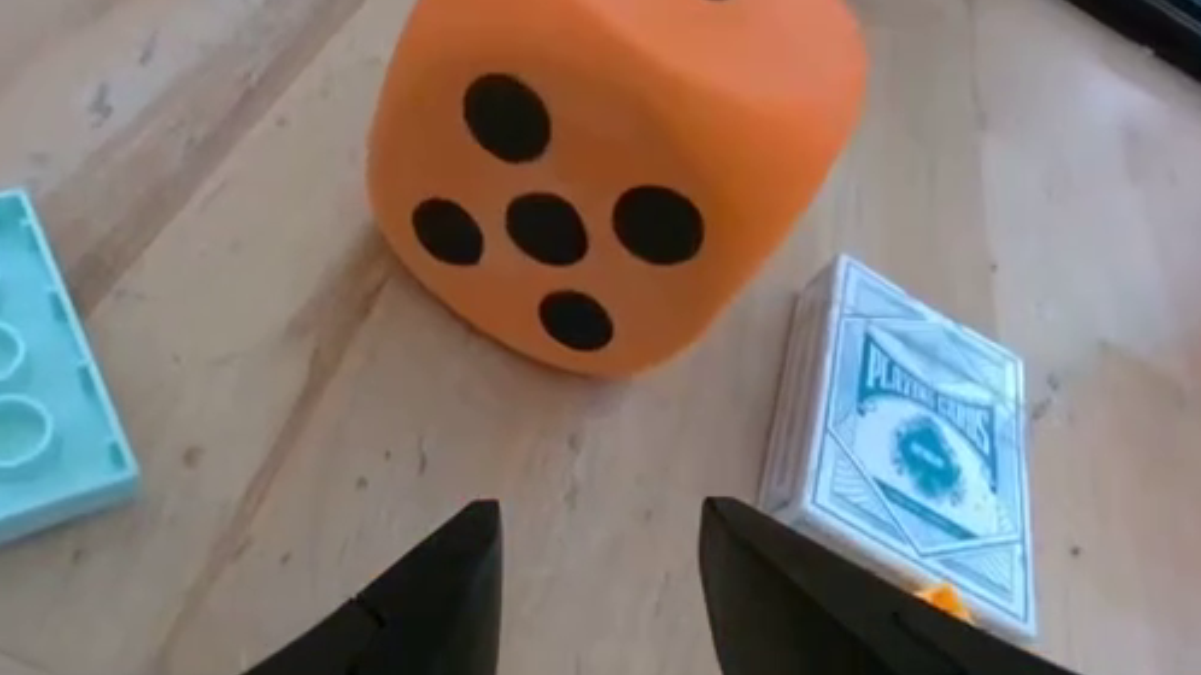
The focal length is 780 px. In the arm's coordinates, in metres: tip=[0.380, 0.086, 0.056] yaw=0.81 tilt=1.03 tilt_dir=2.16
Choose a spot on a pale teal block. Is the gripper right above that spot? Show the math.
Pale teal block: pixel (6, 449)
Going straight down, the gripper lands at: (483, 645)
Gap right in the picture ≈ -0.087 m
Gap up in the picture ≈ 0.017 m
Picture right, in the arm's axes = (cos(yaw), sin(yaw)) = (cos(0.81), sin(0.81)) = (0.689, 0.724)
Picture up, in the arm's axes = (-sin(yaw), cos(yaw)) = (-0.724, 0.689)
Move = gap right × picture right + gap up × picture up = -0.087 × (0.689, 0.724) + 0.017 × (-0.724, 0.689) = (-0.072, -0.051) m
Goal = tip + move = (0.380, 0.086) + (-0.072, -0.051) = (0.308, 0.035) m
Distance to move = √((-0.072)² + (-0.051)²) = 0.088 m
Lined up (within 0.02 m)? 0.088 ≥ 0.02, so no
